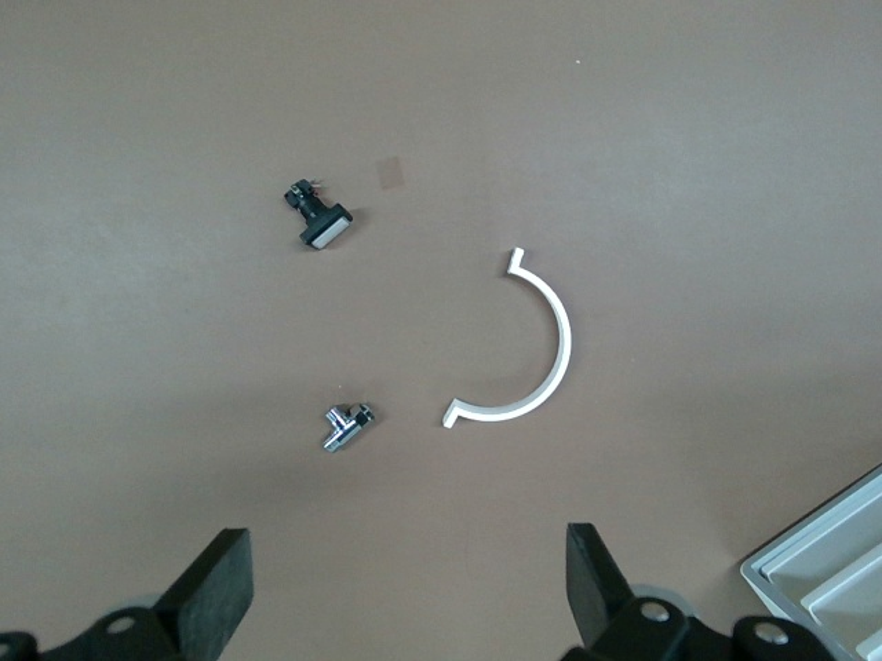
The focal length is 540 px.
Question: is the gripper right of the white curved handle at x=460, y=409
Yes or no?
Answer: No.

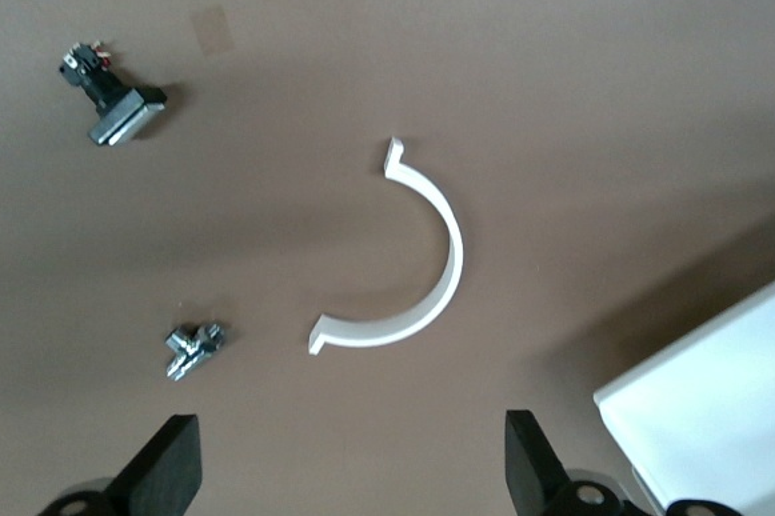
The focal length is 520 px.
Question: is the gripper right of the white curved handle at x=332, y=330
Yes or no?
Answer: Yes.

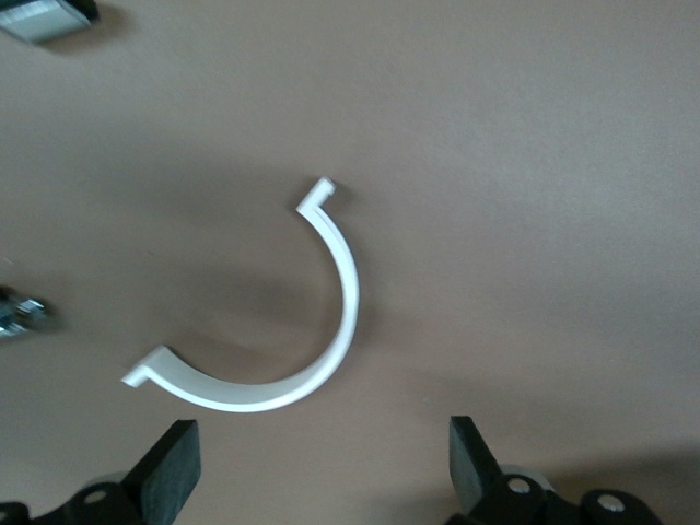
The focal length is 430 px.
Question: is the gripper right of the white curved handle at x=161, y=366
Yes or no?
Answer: Yes.

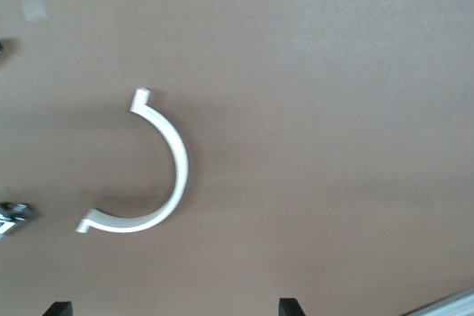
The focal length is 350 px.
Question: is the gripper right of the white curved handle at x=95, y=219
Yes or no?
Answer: Yes.

